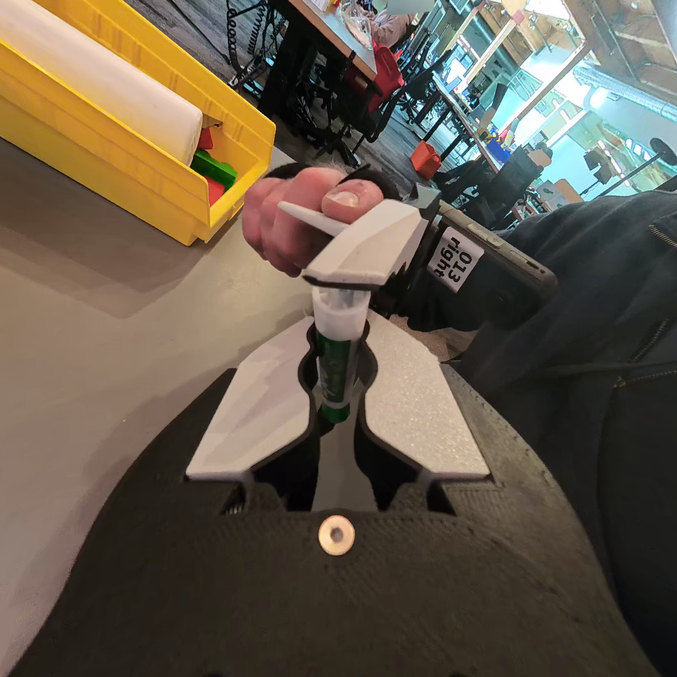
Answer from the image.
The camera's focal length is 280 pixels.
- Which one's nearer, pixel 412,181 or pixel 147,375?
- pixel 147,375
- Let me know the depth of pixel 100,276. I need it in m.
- 0.269 metres
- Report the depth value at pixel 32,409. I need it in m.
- 0.199 metres
